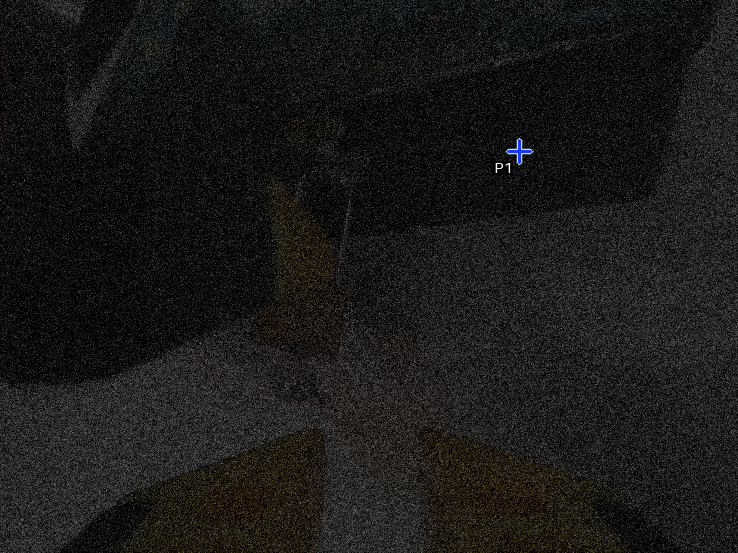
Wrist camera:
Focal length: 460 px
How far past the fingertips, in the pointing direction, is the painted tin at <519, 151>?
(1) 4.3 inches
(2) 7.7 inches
1
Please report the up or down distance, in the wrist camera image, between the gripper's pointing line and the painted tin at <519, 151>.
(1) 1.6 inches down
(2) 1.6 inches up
2
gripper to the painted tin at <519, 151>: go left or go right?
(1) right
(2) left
1
